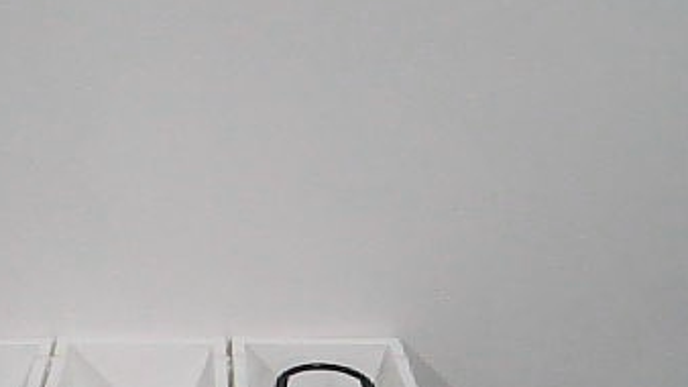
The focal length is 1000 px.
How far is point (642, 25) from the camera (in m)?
0.811
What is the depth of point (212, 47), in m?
0.810
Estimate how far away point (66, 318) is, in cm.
90.6
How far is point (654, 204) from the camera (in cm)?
87.3
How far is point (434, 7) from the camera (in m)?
0.799
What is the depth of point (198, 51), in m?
0.811
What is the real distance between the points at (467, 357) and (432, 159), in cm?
19.1
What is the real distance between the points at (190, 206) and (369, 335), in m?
0.201
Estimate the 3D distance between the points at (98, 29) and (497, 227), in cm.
37.9
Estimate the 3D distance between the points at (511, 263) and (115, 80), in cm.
38.1
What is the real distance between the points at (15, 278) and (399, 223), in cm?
34.1
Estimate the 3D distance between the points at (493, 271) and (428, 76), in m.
0.187
